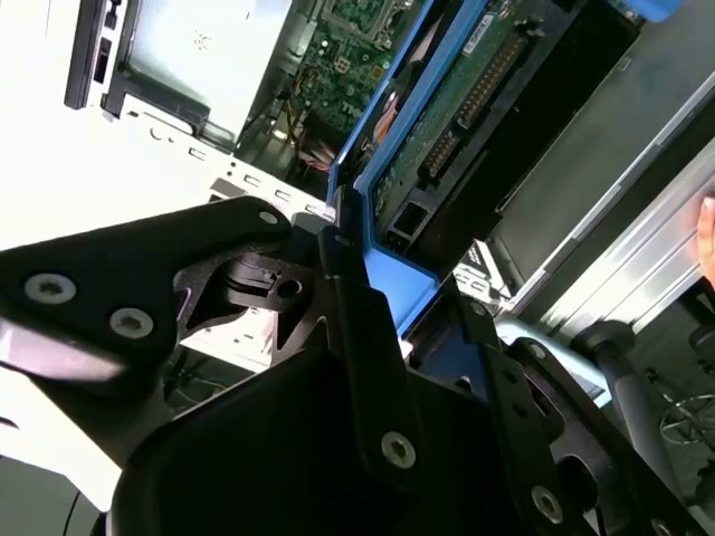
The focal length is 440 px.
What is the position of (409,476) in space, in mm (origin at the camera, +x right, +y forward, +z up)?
(8, 63, -30)

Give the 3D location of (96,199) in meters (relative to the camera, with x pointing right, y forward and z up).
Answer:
(-0.289, 0.489, 0.074)

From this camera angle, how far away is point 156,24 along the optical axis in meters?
0.253

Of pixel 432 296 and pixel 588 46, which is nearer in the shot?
pixel 588 46

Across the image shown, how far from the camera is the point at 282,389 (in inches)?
2.94

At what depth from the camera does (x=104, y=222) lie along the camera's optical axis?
504 millimetres

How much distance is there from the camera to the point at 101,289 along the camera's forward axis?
0.069 meters

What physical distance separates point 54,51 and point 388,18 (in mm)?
249

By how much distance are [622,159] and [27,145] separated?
1.817ft

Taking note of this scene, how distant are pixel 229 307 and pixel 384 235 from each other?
5.5 centimetres

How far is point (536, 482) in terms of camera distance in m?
0.074

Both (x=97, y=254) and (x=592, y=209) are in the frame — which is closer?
(x=97, y=254)

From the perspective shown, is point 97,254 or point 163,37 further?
point 163,37

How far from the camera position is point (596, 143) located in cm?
36.6

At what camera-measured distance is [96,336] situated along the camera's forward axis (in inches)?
2.47

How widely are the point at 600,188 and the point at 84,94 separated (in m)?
0.344

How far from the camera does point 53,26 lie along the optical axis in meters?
0.243

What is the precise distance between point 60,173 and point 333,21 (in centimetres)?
33.5

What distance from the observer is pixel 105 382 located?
0.064m

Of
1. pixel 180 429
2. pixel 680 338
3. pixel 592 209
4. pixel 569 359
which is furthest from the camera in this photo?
pixel 680 338

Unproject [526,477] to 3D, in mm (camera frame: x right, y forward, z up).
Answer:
(29, 74, -36)

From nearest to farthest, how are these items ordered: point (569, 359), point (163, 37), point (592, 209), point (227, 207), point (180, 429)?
point (180, 429) < point (227, 207) < point (163, 37) < point (592, 209) < point (569, 359)

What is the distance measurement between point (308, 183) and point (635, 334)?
497 mm
